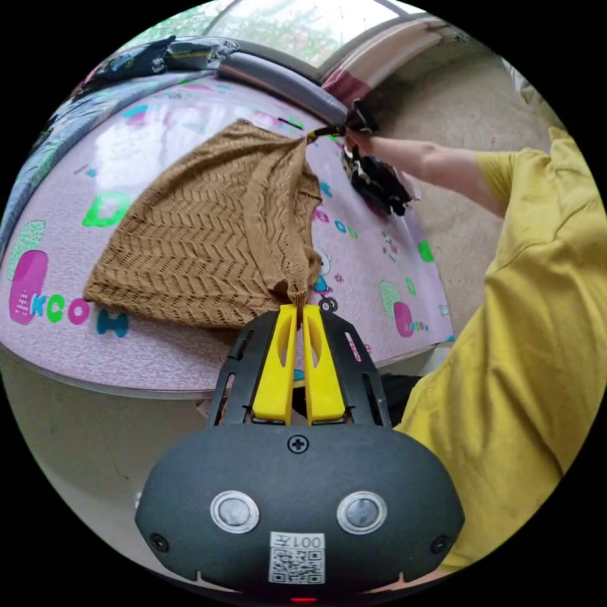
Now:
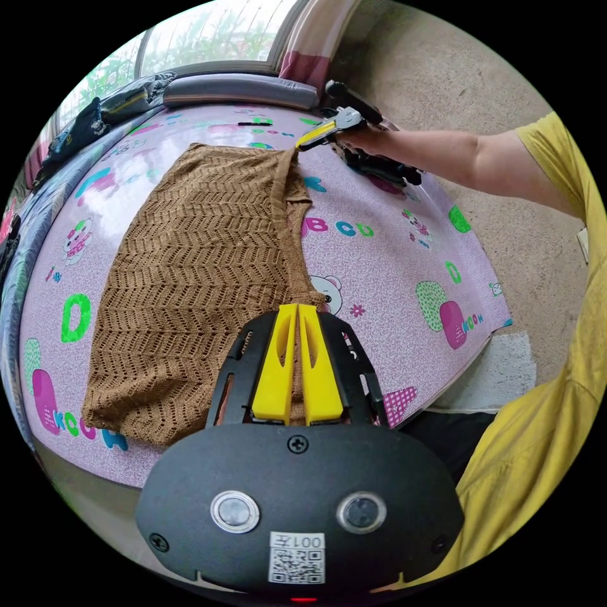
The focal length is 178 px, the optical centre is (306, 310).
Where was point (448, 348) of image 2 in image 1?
[397, 333]
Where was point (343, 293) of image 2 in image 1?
[331, 264]
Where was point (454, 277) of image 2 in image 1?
[410, 290]
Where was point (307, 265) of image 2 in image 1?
[312, 238]
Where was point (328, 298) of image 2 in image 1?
[321, 263]
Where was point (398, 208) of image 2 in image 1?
[379, 228]
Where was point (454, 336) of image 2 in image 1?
[403, 327]
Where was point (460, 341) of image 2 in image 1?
[407, 334]
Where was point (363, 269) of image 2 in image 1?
[347, 255]
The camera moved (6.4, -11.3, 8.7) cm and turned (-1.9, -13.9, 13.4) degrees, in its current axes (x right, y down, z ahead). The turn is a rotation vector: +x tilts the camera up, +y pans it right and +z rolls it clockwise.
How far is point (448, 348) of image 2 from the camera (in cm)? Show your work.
Match in image 1: (397, 333)
Lens distortion: too large to triangulate
Estimated depth: about 33.0 cm
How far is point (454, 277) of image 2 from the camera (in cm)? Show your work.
Match in image 1: (410, 290)
Lens distortion: too large to triangulate
Estimated depth: about 44.8 cm
